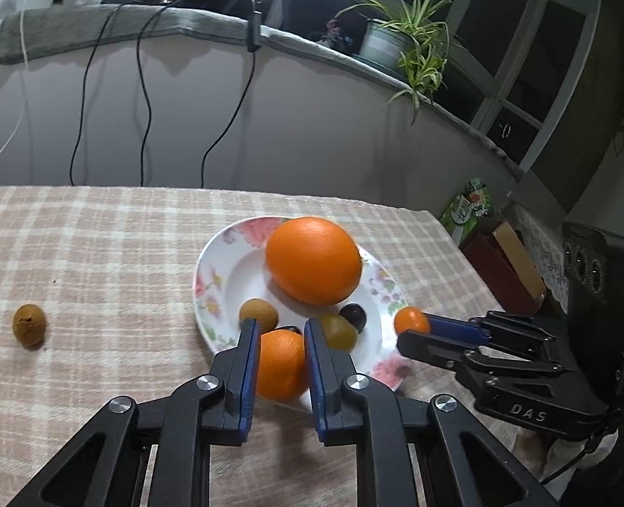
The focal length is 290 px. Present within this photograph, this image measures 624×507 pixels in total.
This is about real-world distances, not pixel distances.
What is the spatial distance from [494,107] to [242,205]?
2.158 m

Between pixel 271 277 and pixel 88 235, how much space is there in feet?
0.550

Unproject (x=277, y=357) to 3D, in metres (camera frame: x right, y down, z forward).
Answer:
(-0.015, 0.046, 0.121)

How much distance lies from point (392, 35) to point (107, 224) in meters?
0.604

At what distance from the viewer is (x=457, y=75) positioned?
4.508ft

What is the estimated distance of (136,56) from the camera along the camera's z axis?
0.283 metres

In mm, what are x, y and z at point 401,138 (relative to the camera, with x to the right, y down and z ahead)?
(207, -257, 596)

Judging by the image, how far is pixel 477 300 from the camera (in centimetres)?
37.4

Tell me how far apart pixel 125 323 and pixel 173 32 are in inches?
14.52

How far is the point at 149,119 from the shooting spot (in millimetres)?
358

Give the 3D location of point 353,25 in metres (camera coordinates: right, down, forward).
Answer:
(0.207, -0.962, 0.937)

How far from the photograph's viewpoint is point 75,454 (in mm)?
37

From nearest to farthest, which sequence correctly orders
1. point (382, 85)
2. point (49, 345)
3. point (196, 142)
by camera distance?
point (49, 345), point (196, 142), point (382, 85)

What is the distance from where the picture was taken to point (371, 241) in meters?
0.364

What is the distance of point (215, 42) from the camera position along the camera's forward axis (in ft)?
1.050

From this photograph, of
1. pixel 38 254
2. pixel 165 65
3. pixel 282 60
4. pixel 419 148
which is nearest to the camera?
pixel 38 254

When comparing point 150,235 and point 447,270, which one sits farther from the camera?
point 447,270

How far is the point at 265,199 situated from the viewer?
336mm

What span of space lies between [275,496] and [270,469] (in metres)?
0.018

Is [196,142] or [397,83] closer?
[196,142]

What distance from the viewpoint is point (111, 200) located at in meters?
0.232

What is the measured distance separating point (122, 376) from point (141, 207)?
17.0 cm

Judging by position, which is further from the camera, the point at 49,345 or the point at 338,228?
the point at 338,228
